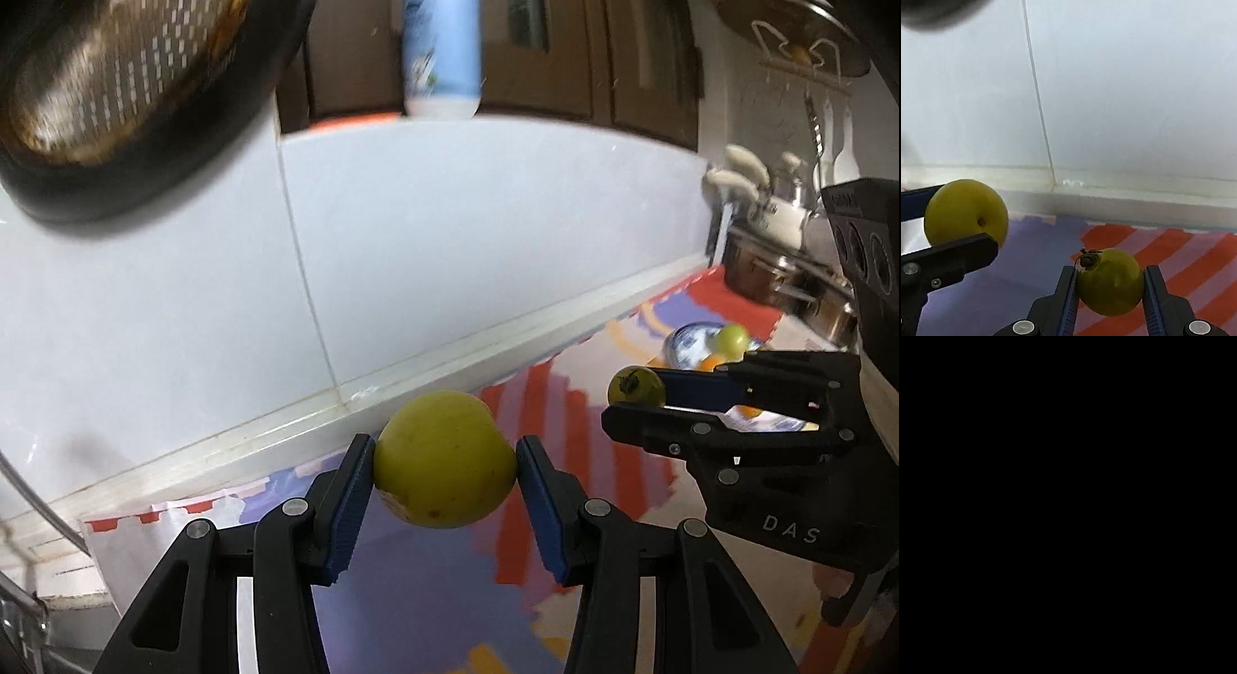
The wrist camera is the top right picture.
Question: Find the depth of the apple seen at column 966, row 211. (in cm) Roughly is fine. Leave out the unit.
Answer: 13

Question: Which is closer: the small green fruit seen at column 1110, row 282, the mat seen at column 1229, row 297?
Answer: small green fruit

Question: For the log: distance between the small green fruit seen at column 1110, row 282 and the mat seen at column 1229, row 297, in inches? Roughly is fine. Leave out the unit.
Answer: 7

